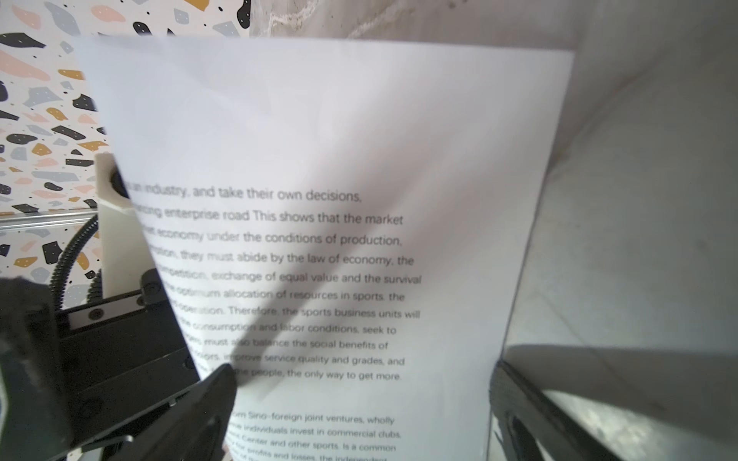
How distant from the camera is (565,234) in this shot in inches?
2.84

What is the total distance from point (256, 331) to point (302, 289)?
2.4 cm

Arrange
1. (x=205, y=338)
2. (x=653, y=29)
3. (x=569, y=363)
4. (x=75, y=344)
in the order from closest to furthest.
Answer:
(x=653, y=29), (x=569, y=363), (x=205, y=338), (x=75, y=344)

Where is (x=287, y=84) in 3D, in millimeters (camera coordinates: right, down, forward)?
(-19, -34, 64)

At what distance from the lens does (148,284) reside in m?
0.145

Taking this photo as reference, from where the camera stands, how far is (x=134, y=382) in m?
0.123

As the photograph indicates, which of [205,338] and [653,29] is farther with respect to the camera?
[205,338]

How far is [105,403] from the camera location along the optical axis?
0.115 metres

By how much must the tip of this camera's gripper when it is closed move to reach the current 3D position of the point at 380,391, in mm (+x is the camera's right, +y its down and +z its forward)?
(7, 8, 4)

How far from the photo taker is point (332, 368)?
3.79 inches

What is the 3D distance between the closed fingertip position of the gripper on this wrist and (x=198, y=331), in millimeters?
62

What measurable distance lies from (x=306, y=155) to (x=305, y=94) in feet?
0.046

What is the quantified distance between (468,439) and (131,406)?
15.0 centimetres

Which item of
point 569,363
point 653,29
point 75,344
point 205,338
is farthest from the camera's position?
point 75,344

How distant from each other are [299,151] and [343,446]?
11.0 cm

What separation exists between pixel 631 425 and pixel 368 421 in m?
0.080

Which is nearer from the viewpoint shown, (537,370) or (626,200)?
(626,200)

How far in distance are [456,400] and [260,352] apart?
0.248ft

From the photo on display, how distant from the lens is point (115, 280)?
0.159 meters

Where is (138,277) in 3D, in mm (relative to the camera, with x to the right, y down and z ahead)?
(-143, 29, 162)

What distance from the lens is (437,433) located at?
4.02 inches

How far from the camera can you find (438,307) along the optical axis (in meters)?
0.089

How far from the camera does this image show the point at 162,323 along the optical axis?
144 mm

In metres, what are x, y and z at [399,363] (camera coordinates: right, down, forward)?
(0.013, 0.047, 0.095)

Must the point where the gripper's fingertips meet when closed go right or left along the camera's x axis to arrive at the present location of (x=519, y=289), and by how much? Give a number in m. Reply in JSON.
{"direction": "right", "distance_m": 0.051}

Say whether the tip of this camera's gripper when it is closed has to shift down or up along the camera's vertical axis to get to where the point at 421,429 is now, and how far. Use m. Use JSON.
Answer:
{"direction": "down", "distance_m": 0.025}

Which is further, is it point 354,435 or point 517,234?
point 354,435
